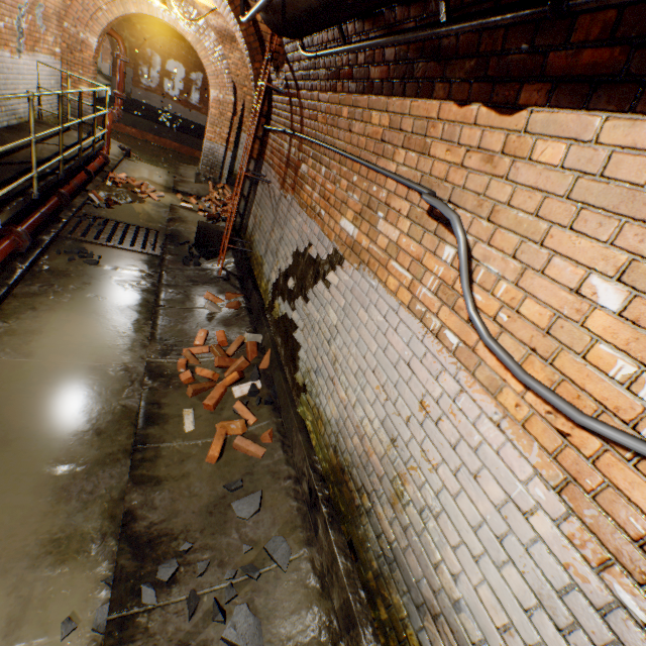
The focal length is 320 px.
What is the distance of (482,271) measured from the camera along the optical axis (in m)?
1.58

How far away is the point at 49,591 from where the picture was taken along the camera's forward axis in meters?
2.12

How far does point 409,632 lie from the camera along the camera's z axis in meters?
1.77

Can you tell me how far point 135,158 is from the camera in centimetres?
2095

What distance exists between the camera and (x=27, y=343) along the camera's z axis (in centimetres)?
365

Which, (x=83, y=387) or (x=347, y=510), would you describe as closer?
(x=347, y=510)

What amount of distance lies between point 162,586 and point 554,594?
2380 mm

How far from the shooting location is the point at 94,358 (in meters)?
3.81

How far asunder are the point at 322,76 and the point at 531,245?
9.98 ft

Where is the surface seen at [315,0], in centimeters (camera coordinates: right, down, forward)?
(-4, -152, 152)

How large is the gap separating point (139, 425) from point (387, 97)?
3565 mm

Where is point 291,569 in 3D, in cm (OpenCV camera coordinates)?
(-23, 181, 238)

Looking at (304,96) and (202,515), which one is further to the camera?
(304,96)

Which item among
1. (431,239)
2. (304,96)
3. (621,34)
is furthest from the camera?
(304,96)

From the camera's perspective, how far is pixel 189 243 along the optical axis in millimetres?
7109

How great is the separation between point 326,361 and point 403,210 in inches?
57.7

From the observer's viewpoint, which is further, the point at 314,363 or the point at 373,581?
the point at 314,363

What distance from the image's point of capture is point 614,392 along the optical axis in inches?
42.9

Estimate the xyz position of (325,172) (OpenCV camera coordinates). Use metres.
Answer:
(0.03, -1.59, 3.41)

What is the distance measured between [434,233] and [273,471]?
244cm

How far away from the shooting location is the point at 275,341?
13.7 feet

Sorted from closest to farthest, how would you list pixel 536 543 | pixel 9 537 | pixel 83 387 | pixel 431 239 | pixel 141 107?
pixel 536 543 → pixel 431 239 → pixel 9 537 → pixel 83 387 → pixel 141 107

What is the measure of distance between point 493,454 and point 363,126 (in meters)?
2.54
